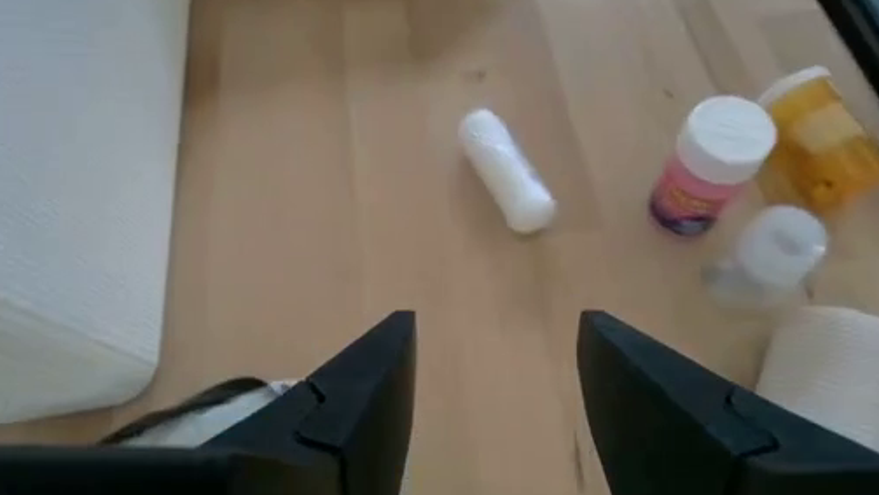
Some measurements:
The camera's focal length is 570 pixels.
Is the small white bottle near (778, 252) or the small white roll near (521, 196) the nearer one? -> Between the small white roll near (521, 196) and the small white bottle near (778, 252), the nearer to the camera turns out to be the small white bottle.
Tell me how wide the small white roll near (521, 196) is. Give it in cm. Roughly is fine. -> Measured across, the small white roll near (521, 196) comes to 3 centimetres.
